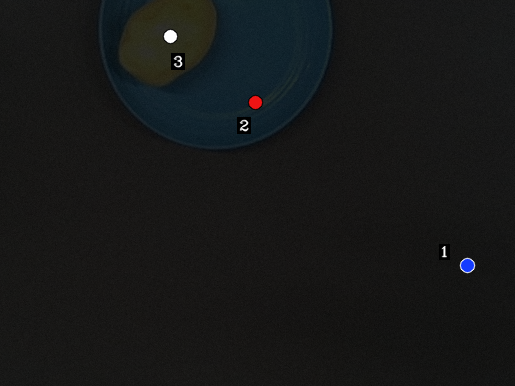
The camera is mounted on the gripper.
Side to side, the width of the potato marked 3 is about 6.3 cm.
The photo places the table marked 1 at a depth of 59.5 cm.
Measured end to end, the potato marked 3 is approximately 9.0 cm.
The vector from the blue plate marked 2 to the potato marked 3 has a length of 10.1 cm.
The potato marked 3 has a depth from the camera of 50.2 cm.
